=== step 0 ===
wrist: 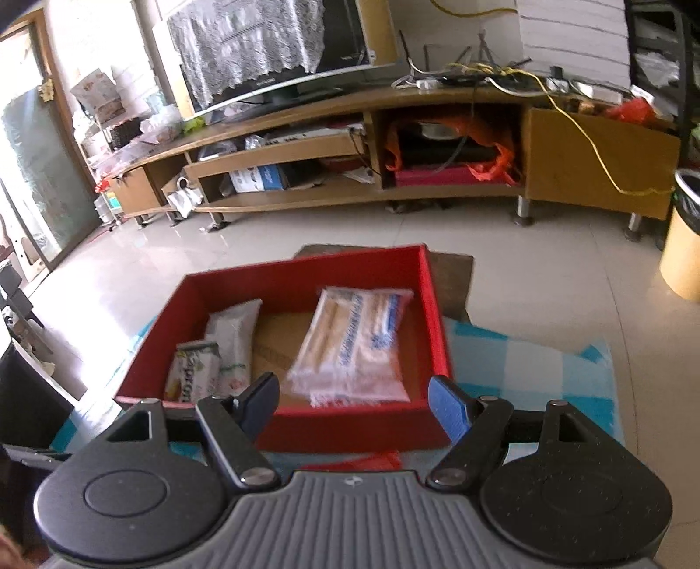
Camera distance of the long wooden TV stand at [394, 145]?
Approximately 787 mm.
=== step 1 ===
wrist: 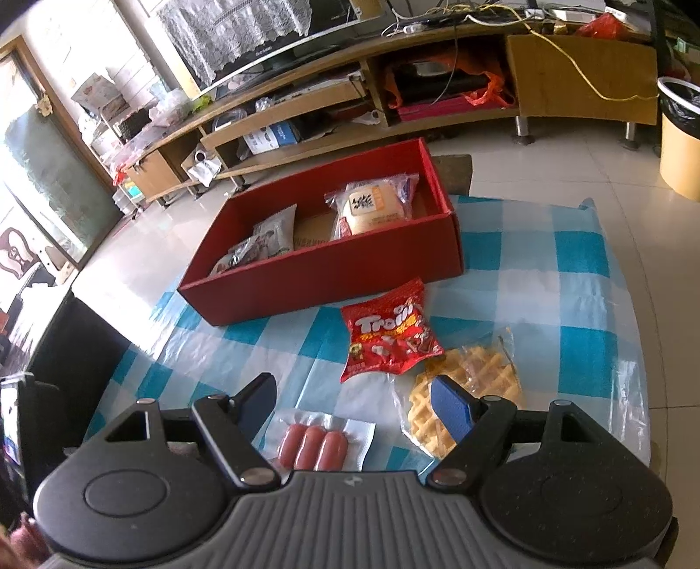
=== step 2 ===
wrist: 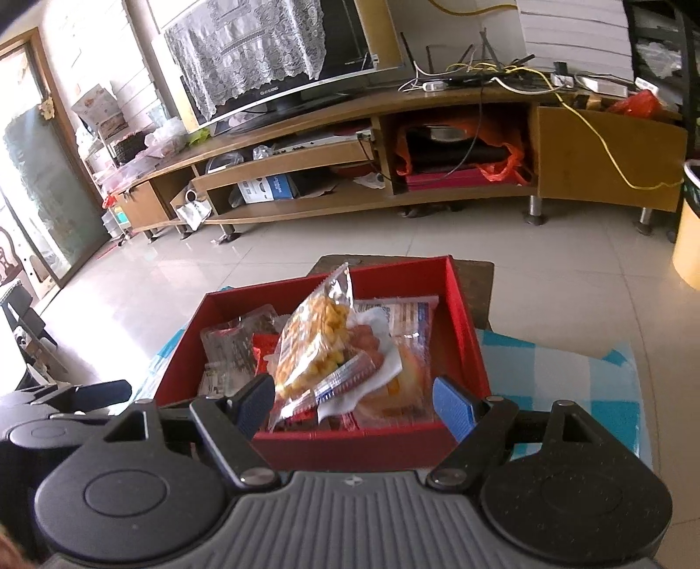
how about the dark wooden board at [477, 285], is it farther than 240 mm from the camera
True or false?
true
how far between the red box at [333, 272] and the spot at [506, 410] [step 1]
I'd say 225 mm.
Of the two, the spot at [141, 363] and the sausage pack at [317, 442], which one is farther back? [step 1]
The spot at [141, 363] lies farther out.
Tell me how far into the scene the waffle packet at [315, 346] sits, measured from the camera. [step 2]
About 208 mm.
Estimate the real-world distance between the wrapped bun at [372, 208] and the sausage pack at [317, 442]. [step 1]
I get 204 mm.
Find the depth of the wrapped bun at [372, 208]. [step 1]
That's 288 mm.
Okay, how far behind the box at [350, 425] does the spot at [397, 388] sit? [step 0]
44 mm more distance.
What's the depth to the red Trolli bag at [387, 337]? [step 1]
I'd estimate 245 mm.
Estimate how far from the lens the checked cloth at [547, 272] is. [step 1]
Maybe 254 mm.
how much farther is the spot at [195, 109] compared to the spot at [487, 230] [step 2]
The spot at [195, 109] sits 168 mm further back.
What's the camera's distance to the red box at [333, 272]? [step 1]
The red box at [333, 272] sits about 291 mm away.
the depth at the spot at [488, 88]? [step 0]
624 mm from the camera.
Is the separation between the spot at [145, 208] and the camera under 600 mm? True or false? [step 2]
false
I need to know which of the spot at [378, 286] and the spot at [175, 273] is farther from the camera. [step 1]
The spot at [175, 273] sits farther back.
